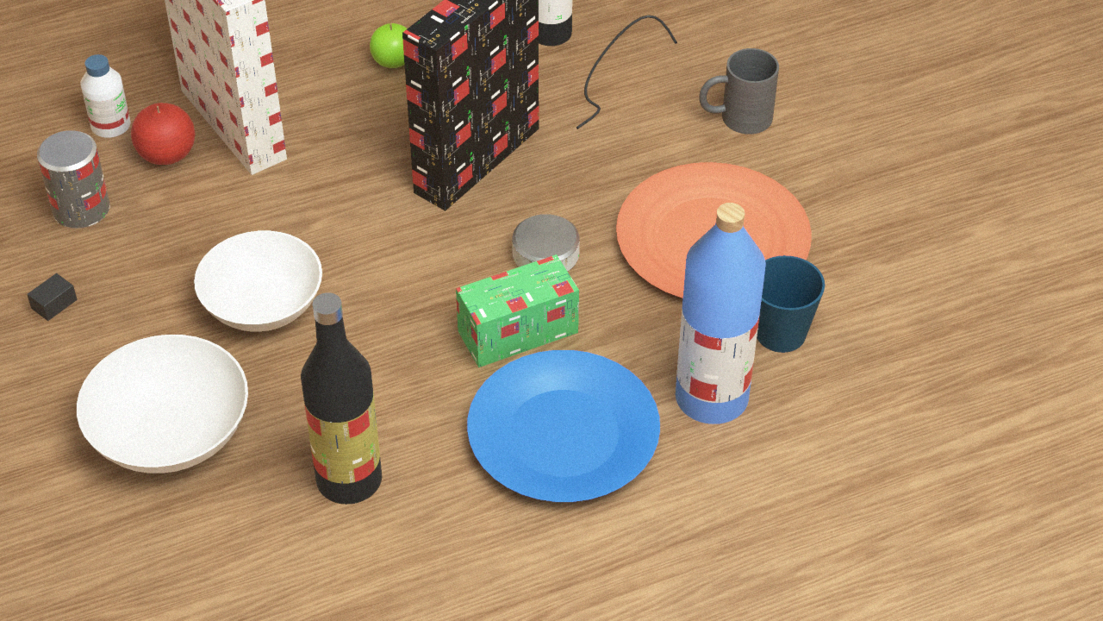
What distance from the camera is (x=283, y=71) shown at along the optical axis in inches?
105.89

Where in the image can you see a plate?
(563, 425)

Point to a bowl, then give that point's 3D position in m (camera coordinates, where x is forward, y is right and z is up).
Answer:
(162,403), at (2.292, -0.462, -0.110)

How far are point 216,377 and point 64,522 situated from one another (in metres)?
0.25

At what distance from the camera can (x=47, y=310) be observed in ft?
7.78

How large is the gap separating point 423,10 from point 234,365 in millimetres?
738

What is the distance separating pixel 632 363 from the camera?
92.12 inches

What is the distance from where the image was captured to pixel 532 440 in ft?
7.40

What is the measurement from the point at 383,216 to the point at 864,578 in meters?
0.79

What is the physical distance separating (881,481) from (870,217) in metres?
0.42

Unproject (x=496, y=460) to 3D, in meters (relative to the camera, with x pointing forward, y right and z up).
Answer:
(2.225, -0.063, -0.172)

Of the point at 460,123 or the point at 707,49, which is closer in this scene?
the point at 460,123

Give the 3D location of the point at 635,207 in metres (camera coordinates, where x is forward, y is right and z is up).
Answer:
(2.496, 0.109, 0.133)

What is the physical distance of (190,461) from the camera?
7.112 ft

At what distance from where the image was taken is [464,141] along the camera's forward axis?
2.46 metres

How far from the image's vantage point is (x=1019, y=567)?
214.6 centimetres

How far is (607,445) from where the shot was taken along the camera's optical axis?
2252mm

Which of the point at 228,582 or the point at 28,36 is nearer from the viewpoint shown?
the point at 228,582

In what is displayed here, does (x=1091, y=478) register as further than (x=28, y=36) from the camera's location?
No
